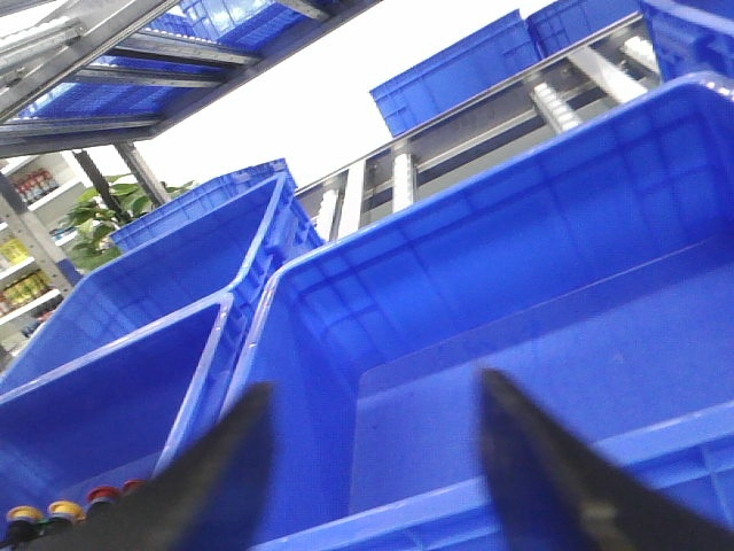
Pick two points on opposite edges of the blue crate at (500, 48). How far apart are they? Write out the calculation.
Real span ~ 41.7 cm
Edges: (382, 114), (528, 34)
Apparent span = sqrt((528 - 382)**2 + (114 - 34)**2) = 166 px
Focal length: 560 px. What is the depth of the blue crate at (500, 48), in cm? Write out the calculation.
Distance = focal length * real span / apparent span = 560 * 41.7 / 166 = 140.7 cm
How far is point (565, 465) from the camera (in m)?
0.08
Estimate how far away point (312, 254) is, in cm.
57.0
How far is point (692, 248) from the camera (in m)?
0.54
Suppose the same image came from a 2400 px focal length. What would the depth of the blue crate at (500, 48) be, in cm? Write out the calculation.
Distance = focal length * real span / apparent span = 2400 * 41.7 / 166 = 602.9 cm
